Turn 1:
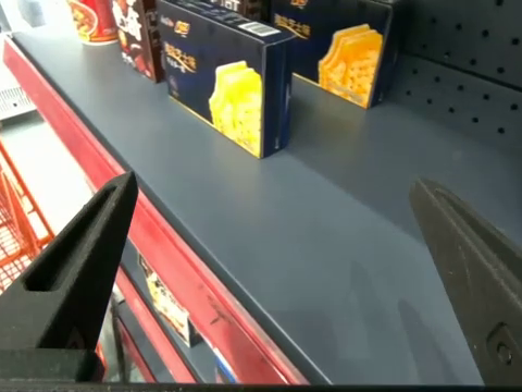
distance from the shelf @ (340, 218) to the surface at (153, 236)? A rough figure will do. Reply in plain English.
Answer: About 139 millimeters.
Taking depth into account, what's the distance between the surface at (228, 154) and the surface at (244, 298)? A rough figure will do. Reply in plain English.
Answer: That's roughly 139 millimeters.
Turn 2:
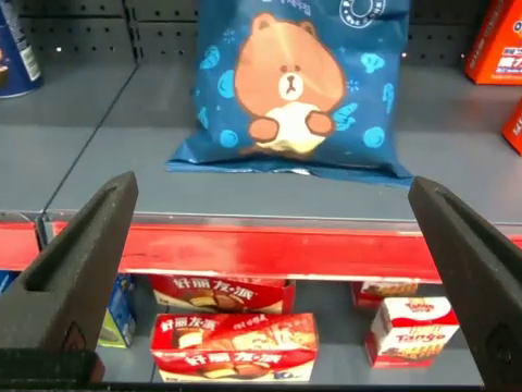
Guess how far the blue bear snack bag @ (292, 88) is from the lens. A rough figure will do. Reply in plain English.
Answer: I'd estimate 234 millimeters.
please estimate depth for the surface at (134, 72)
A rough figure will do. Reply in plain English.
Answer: It's 423 millimeters away.
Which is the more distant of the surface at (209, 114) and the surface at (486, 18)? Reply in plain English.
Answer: It would be the surface at (486, 18).
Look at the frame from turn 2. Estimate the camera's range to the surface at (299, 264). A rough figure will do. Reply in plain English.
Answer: 256 millimeters or so.
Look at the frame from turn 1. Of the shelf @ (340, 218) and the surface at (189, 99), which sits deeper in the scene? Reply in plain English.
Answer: That would be the surface at (189, 99).
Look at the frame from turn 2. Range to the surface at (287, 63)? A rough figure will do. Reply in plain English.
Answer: That's 231 millimeters.
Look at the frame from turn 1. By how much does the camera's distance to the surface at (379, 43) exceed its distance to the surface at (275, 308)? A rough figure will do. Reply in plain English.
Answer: Around 116 millimeters, I think.
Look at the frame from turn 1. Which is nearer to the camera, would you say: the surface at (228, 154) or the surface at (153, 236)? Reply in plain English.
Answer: I'd say the surface at (153, 236).
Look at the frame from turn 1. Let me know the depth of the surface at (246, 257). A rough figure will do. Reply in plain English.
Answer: Looks like 235 millimeters.
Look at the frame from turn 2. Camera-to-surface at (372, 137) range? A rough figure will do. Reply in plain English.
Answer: That's 249 millimeters.
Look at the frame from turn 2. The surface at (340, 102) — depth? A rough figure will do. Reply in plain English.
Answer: Its depth is about 239 millimeters.
